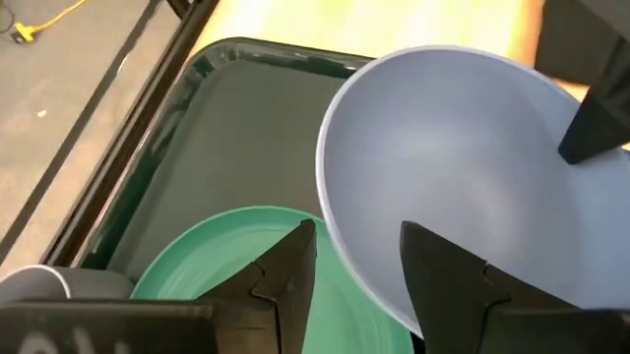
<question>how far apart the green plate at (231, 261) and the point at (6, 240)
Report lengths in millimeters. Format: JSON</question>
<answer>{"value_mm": 1678}</answer>
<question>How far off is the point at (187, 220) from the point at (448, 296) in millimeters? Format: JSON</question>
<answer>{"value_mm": 320}</answer>
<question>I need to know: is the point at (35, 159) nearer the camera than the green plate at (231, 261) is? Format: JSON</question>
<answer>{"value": false}</answer>
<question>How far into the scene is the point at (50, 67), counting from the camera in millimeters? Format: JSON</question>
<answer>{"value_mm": 1804}</answer>
